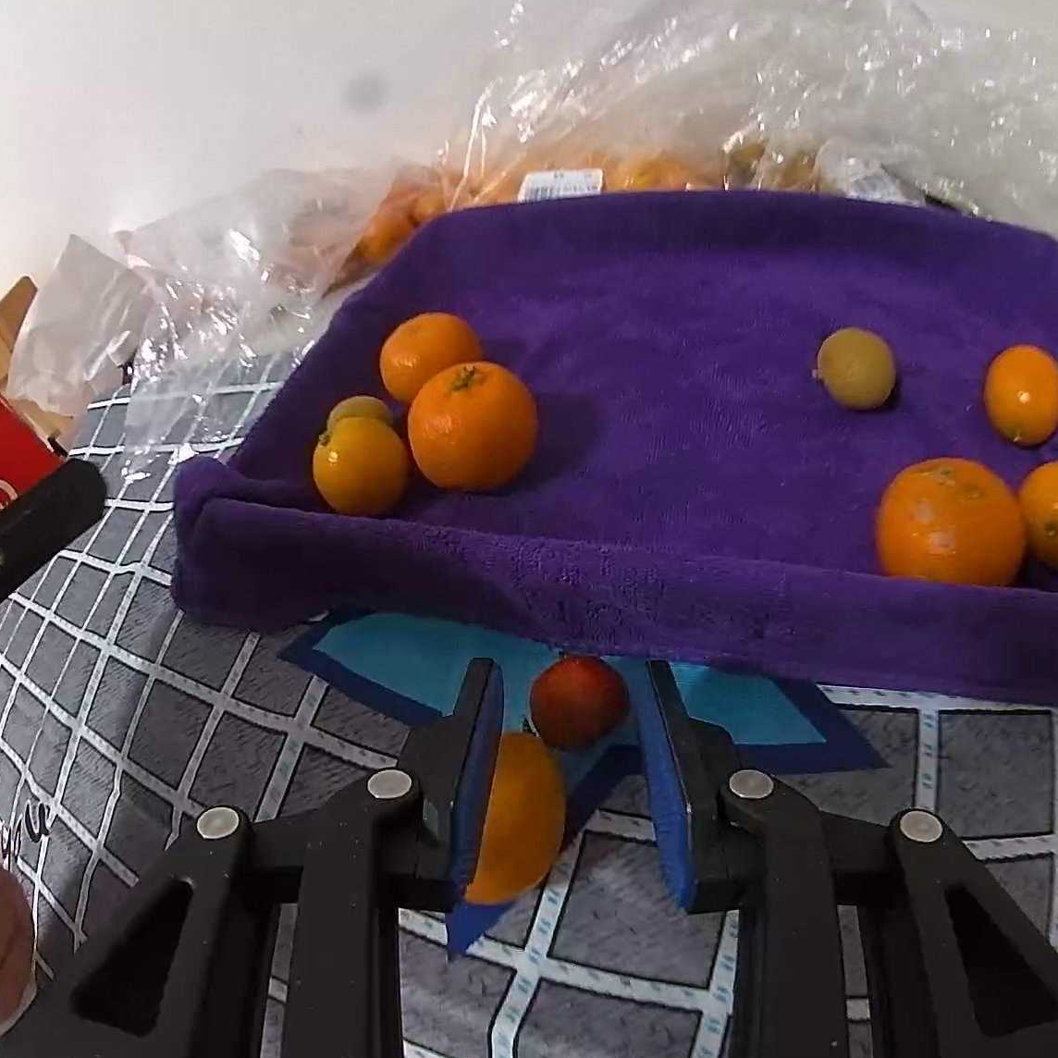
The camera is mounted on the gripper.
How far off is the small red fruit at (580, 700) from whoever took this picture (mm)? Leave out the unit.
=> 125
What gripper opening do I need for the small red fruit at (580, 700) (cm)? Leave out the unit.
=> 2.4
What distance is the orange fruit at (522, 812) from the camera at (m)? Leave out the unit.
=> 0.110
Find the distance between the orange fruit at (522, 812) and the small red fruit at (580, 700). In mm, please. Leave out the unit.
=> 29
